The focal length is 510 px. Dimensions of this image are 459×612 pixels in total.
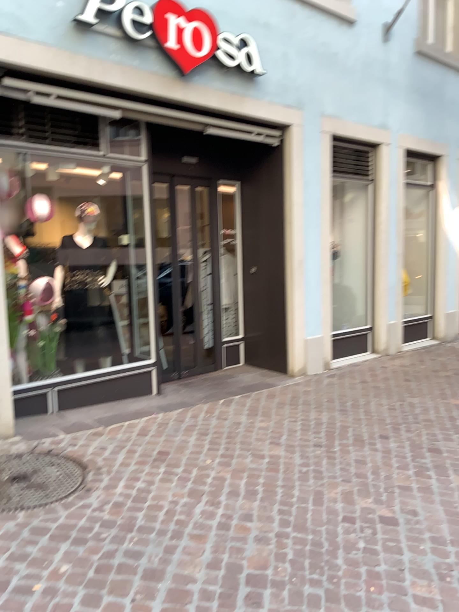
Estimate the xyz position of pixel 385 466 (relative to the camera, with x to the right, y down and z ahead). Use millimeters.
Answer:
(995, 1044, 3281)

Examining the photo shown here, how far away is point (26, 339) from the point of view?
4.49 m

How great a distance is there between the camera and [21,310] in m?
4.40

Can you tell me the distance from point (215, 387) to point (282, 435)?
4.46 feet

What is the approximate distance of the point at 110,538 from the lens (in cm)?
234

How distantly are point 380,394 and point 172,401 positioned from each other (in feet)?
6.42

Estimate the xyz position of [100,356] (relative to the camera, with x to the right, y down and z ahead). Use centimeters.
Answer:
(-118, 47, 463)

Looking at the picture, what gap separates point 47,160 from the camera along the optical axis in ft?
13.1

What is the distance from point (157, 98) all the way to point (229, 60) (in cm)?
89

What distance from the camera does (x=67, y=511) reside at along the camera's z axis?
2543mm

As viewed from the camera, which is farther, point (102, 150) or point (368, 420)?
point (102, 150)

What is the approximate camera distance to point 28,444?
3336mm

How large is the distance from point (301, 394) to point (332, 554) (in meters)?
2.47

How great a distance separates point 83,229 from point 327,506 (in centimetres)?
319

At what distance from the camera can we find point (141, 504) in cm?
265

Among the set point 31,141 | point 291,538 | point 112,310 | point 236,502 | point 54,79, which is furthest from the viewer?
point 112,310

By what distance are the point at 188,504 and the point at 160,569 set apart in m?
0.54

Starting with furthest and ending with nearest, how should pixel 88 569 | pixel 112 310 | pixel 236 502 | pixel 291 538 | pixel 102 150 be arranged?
1. pixel 112 310
2. pixel 102 150
3. pixel 236 502
4. pixel 291 538
5. pixel 88 569

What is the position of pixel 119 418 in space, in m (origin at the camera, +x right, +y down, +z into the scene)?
(-0.85, 0.88, 3.91)

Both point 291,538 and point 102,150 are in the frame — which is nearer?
point 291,538

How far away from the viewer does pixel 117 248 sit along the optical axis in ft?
16.1

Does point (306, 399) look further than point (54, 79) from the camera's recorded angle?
Yes

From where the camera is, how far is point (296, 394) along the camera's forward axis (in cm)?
477
